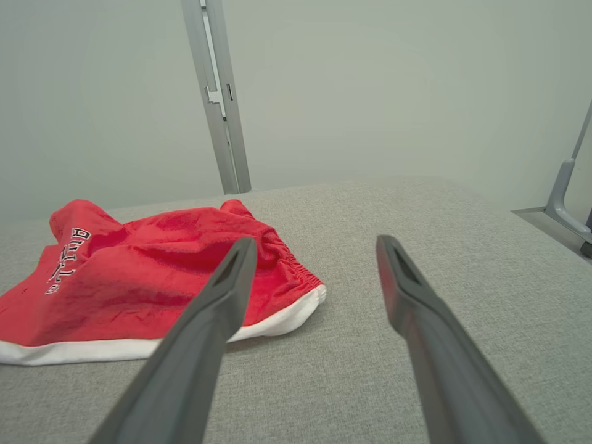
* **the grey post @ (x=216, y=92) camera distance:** 68.5 centimetres.
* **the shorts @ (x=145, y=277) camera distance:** 23.4 centimetres.
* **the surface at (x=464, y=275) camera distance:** 28.6 centimetres.
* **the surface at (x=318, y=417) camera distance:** 19.1 centimetres.
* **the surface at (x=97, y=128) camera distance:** 68.7 centimetres.
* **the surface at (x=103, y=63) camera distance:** 62.8 centimetres.
